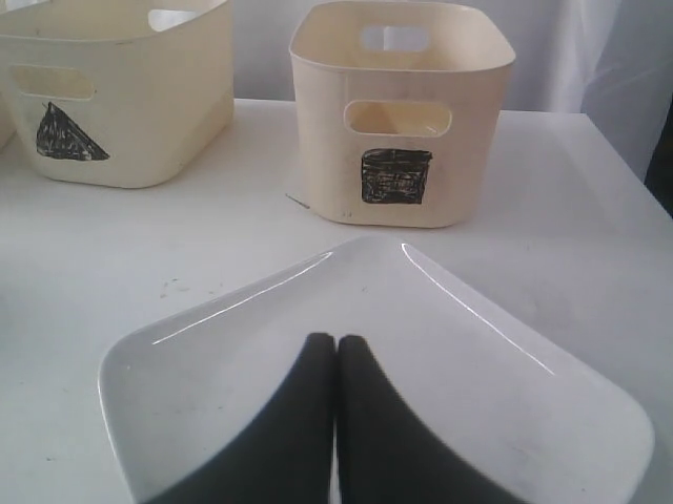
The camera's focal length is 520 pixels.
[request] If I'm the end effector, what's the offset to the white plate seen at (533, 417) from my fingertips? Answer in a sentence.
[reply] Move the gripper 11.7 cm to the right, 13.6 cm down and 14.3 cm forward.
